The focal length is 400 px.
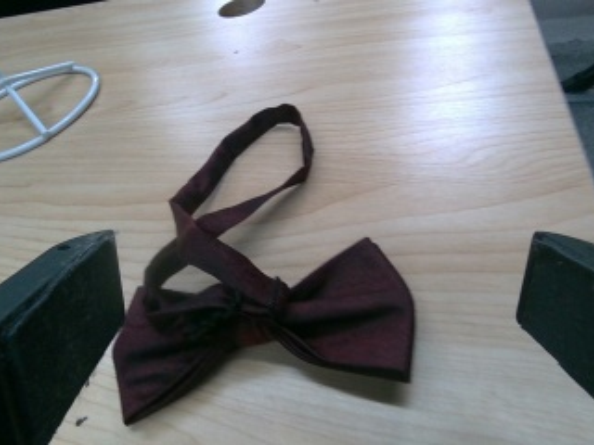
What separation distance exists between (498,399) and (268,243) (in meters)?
0.114

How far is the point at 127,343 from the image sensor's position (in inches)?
6.40

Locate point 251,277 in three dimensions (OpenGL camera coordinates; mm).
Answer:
(-17, -20, -149)

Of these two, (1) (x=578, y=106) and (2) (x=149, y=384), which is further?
(1) (x=578, y=106)

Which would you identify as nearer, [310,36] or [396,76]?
[396,76]

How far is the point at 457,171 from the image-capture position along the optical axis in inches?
8.10

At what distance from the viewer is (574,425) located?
5.09 inches

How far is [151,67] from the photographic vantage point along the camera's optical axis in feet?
1.164

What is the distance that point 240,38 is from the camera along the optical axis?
357 mm

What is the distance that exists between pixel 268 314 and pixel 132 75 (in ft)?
0.977

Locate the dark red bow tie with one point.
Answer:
[266,310]

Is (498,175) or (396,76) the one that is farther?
(396,76)

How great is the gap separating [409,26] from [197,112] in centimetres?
17.4

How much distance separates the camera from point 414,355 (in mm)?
153

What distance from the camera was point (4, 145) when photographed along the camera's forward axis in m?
0.319

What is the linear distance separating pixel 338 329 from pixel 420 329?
0.109ft

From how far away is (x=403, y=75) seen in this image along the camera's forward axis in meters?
0.270

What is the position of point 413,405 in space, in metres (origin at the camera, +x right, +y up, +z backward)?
(0.041, -0.064, -0.142)
